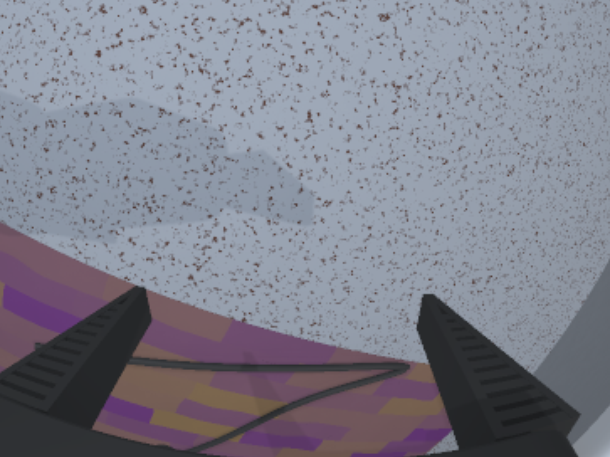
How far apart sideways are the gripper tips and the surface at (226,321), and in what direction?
left 38 millimetres
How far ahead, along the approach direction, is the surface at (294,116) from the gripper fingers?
about 61 millimetres
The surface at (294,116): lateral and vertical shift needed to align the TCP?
right 3 millimetres, up 66 millimetres
